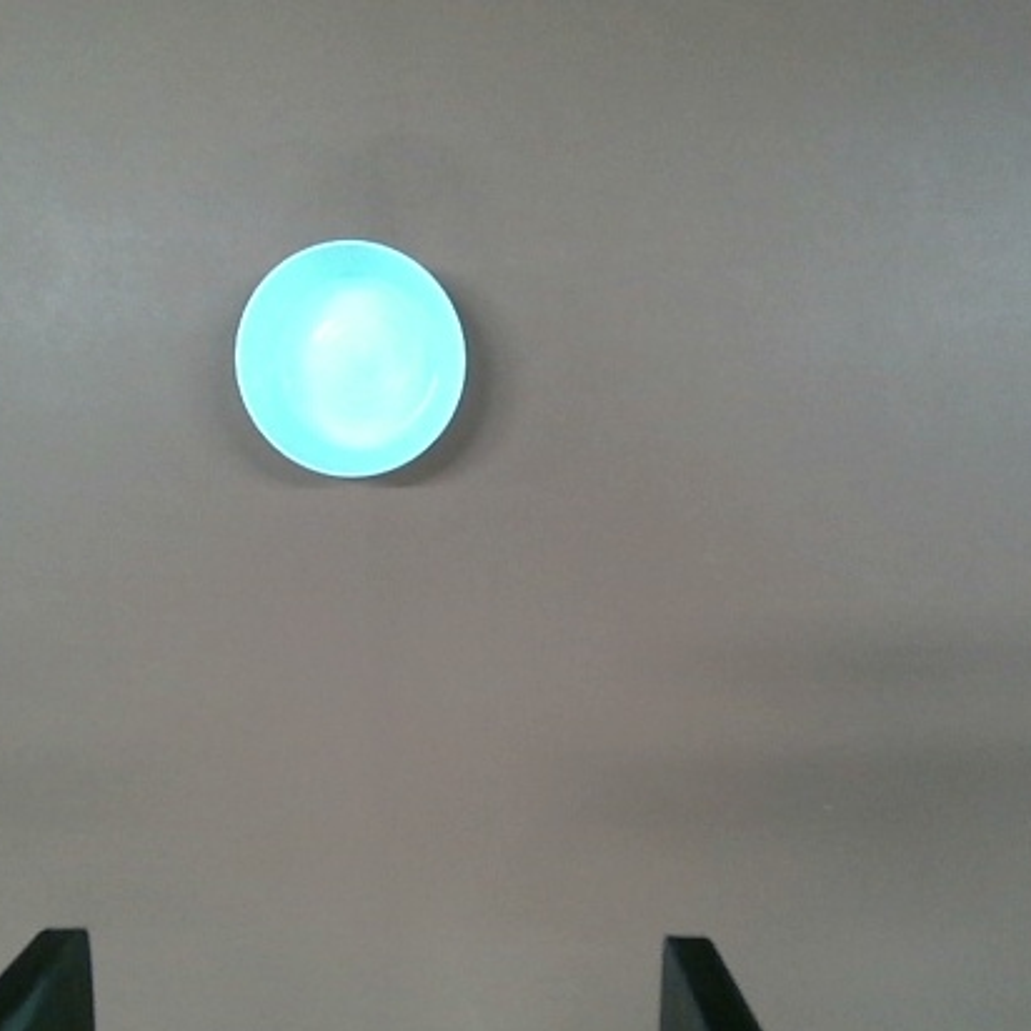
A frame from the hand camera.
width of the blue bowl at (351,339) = 12.0 cm.
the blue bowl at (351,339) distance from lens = 53.3 cm.
